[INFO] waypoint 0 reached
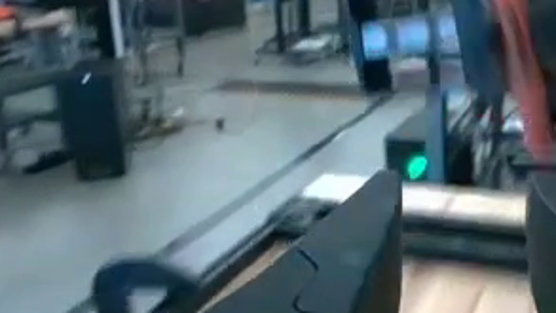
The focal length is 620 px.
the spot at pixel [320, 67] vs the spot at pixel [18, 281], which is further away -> the spot at pixel [320, 67]
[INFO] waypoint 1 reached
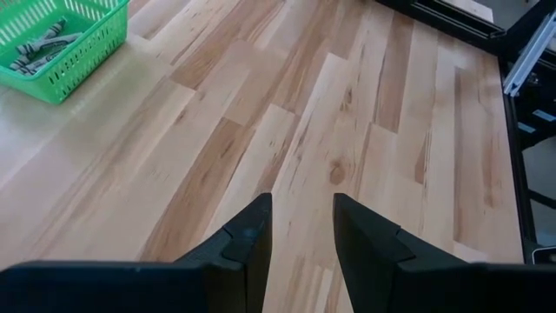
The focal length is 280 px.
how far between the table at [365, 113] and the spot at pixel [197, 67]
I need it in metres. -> 0.23 m
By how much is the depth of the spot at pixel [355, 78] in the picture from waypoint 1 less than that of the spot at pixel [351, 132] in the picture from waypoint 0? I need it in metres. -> 3.56 m
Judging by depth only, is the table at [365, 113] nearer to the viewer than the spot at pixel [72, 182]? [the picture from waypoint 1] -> no
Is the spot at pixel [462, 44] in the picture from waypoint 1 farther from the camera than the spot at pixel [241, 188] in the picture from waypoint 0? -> no
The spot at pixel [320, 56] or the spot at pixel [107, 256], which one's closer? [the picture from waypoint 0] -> the spot at pixel [107, 256]
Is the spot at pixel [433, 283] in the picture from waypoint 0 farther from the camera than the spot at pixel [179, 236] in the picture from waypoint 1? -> yes
